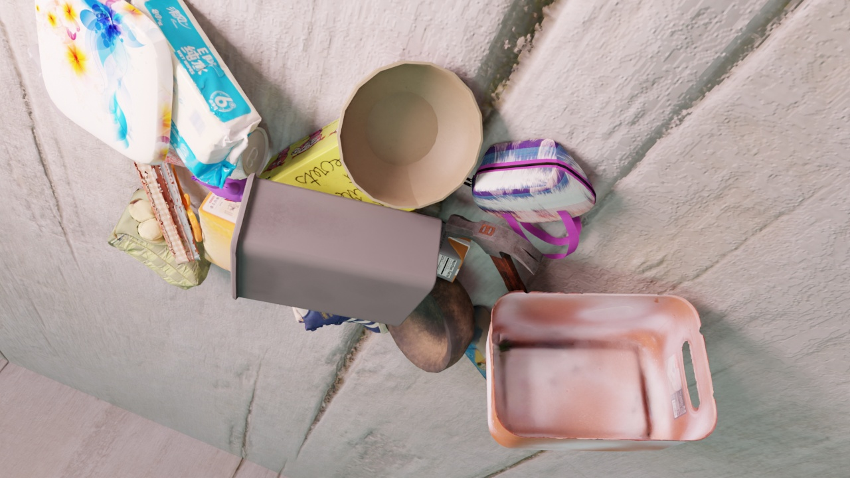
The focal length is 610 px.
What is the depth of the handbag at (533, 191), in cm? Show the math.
Opposite edges: (483, 156), (581, 228)
Physical size across the view ≈ 14.1 cm
Size in pixels = √((581 - 483)² + (228 - 156)²) = 122 px
Depth = focal length · physical size / size in pixels = 610 · 14.1 / 122 = 70.5 cm
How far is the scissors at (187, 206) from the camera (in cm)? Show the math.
Opposite edges: (175, 165), (200, 242)
Physical size across the view ≈ 12.4 cm
Size in pixels = √((200 - 175)² + (242 - 165)²) = 81 px
Depth = focal length · physical size / size in pixels = 610 · 12.4 / 81 = 93.4 cm
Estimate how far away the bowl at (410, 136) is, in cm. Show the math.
Opposite edges: (409, 62), (409, 209)
Physical size across the view ≈ 15.4 cm
Size in pixels = 209 - 62 = 147 px
Depth = focal length · physical size / size in pixels = 610 · 15.4 / 147 = 63.9 cm
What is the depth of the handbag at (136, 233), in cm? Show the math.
Opposite edges: (121, 214), (208, 270)
Physical size across the view ≈ 17.2 cm
Size in pixels = √((208 - 121)² + (270 - 214)²) = 103 px
Depth = focal length · physical size / size in pixels = 610 · 17.2 / 103 = 101.9 cm
